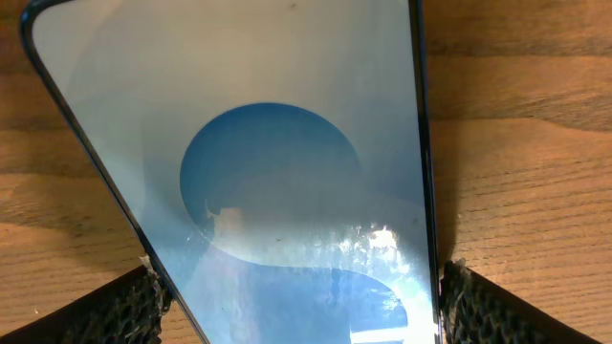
**Question:** Need depth of the point at 518,15 from the camera.
**Answer:** 0.067 m

**Question:** Find the depth of the point at 541,213.
**Answer:** 0.090 m

**Question:** Compute the depth of the point at 445,222 in camera coordinates.
**Answer:** 0.090 m

**Question:** What distance is the point at 229,105 from the camera at?
**Answer:** 0.070 m

**Question:** What's the depth of the point at 363,231 in this frame?
**Answer:** 0.085 m

**Question:** Report the depth value at the point at 47,242.
**Answer:** 0.089 m

**Question:** From this vantage point, how far off is the point at 338,328?
**Answer:** 0.099 m

**Question:** What's the 3D distance the point at 541,213 to the point at 518,15?
**Answer:** 0.057 m

